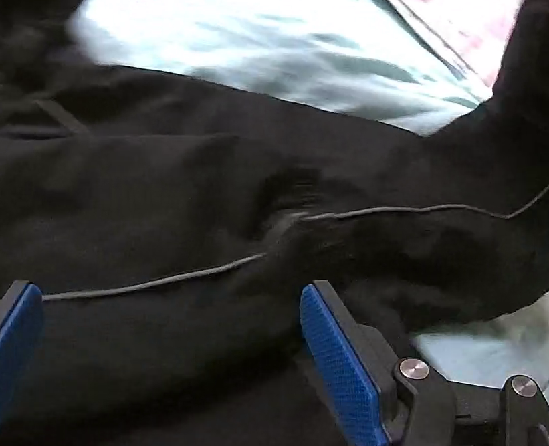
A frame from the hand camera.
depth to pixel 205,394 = 20 cm
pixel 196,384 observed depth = 20 cm
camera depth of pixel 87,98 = 28 cm
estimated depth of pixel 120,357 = 19 cm
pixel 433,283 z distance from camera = 29 cm
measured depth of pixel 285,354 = 23 cm
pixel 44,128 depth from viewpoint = 25 cm
